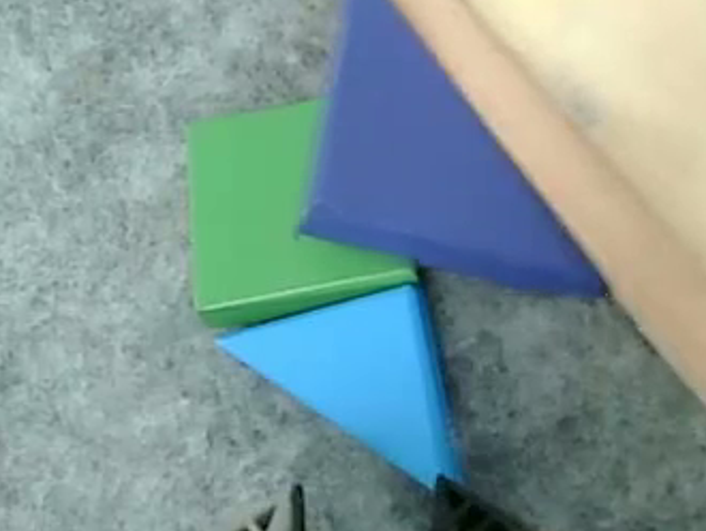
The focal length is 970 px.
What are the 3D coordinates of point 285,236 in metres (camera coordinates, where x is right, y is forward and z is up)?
(-0.010, 0.145, 0.004)

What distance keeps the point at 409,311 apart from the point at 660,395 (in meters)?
0.037

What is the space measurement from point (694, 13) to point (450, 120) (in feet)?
0.133

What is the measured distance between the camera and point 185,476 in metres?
0.148

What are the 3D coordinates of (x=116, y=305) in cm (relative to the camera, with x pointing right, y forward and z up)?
(-3.9, 16.3, -0.7)

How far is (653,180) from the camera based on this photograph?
13.7 centimetres

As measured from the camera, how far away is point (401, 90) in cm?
14.5

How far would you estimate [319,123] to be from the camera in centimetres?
15.4

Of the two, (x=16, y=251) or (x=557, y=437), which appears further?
(x=16, y=251)

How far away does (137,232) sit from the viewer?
168 mm

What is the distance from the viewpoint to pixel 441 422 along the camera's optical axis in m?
0.135

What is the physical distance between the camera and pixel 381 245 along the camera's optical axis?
0.455 feet

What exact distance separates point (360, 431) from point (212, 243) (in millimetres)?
36

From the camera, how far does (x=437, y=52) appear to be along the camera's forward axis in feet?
0.495

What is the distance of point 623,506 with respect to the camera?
0.130 metres

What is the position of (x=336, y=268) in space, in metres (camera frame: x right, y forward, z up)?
(-0.002, 0.141, 0.000)

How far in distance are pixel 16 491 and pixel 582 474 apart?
89mm

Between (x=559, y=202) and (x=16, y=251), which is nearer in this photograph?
(x=559, y=202)

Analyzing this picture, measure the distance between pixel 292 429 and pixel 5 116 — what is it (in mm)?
85
